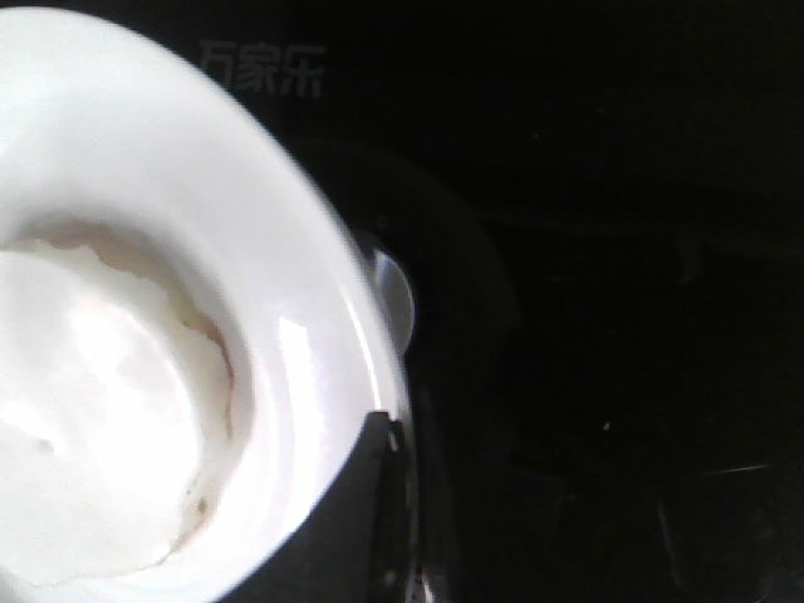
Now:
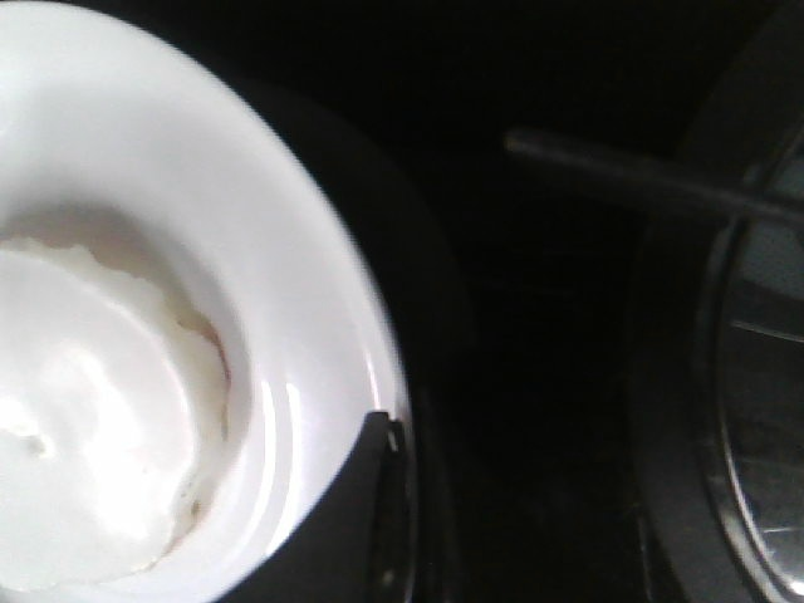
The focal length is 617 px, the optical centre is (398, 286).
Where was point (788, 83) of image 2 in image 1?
out of view
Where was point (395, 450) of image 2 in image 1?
on the gripper
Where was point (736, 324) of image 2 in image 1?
out of view
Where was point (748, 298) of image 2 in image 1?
out of view
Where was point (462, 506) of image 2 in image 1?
on the gripper
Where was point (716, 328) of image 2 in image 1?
out of view
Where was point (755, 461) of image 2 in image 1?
out of view
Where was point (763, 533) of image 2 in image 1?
out of view
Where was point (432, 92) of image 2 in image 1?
out of view
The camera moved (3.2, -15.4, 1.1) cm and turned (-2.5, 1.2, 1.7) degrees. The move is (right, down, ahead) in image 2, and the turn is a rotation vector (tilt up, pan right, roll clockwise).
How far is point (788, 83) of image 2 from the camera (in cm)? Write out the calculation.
In image 1: out of view, so can't triangulate
Estimated depth ≈ 10.5 cm
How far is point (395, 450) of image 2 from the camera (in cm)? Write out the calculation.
In image 1: it moves with the camera, so can't triangulate
Estimated depth ≈ 9.6 cm
